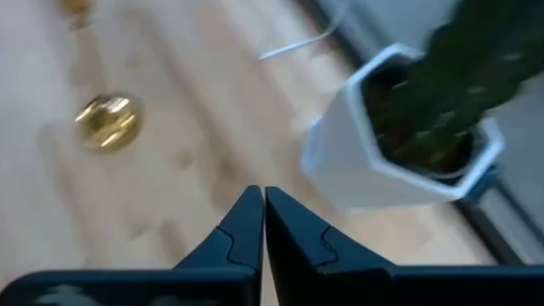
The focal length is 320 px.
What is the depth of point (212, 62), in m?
0.420
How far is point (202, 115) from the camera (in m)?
0.388
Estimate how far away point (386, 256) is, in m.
0.362
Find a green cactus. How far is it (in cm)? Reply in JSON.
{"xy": [492, 48], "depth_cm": 18.4}
